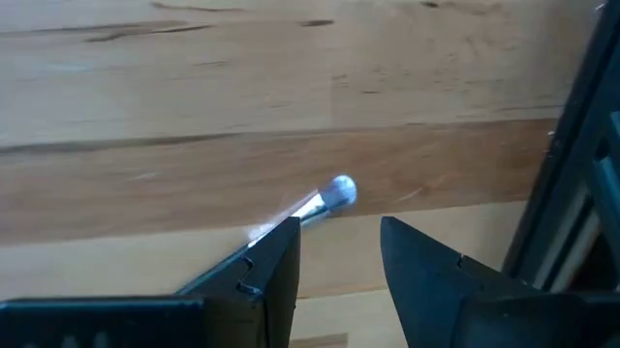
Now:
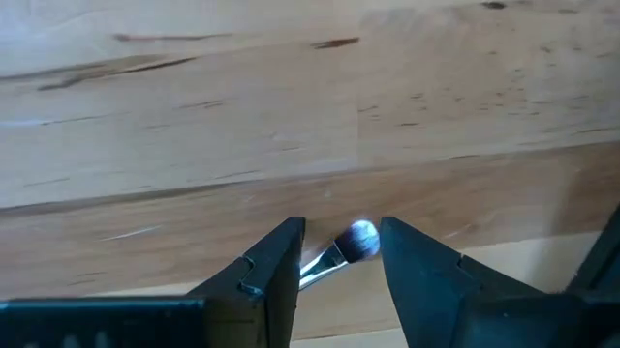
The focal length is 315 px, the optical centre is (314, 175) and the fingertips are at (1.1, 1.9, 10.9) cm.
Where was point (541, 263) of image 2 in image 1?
[484, 229]
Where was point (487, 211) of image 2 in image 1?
[437, 175]
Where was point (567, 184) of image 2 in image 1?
[497, 155]
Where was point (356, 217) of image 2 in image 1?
[333, 172]
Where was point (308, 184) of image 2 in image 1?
[291, 139]
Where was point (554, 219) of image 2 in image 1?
[491, 187]
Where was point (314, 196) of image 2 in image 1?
[297, 151]
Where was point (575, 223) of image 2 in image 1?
[507, 192]
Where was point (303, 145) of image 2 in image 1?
[288, 104]
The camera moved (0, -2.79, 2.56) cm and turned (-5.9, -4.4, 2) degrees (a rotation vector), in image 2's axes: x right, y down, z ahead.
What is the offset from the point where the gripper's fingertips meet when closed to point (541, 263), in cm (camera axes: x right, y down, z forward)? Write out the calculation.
Same point in image 1: (484, 229)
Lens distortion: small
Corrected for the turn = (484, 229) rotated by (5.9, 4.4, -2) degrees = (516, 191)
Disparity in y = 191 - 263 = -72 px
Pixels from centre = 191 - 175 = 16 px
Depth = (focal length * move down - pixels from centre * move ahead) / disparity = (315 * (-2.79) - 16 * 2.56) / (-72) = (-878.85 - 40.96) / (-72) = -919.81 / (-72) = 12.8 cm
Right of the camera = (x - centre x) * depth / focal length = (541 - 314) * 12.8 / 315 = 9.2 cm
Down from the camera = (y - centre y) * depth / focal length = (263 - 175) * 12.8 / 315 = 3.6 cm
From the fingertips = (right, down, depth) - fingertips = (9.2, 3.6, 12.8) - (1.1, 1.9, 10.9) = (8.1, 1.7, 1.9) cm
Between the fingers? no
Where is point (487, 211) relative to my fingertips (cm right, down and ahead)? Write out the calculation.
Same point in image 1: (437, 175)
Lens distortion: small
Corrected for the turn = (437, 175) rotated by (5.9, 4.4, -2) degrees = (466, 137)
Disparity in y = 137 - 211 = -74 px
Pixels from centre = 137 - 175 = -38 px
Depth = (focal length * move down - pixels from centre * move ahead) / disparity = (315 * (-2.79) - (-38) * 2.56) / (-74) = (-878.85 - (-97.28)) / (-74) = -781.57 / (-74) = 10.6 cm
Right of the camera = (x - centre x) * depth / focal length = (487 - 314) * 10.6 / 315 = 5.8 cm
Down from the camera = (y - centre y) * depth / focal length = (211 - 175) * 10.6 / 315 = 1.2 cm
From the fingertips = (right, down, depth) - fingertips = (5.8, 1.2, 10.6) - (1.1, 1.9, 10.9) = (4.7, -0.7, -0.3) cm
Between the fingers? maybe
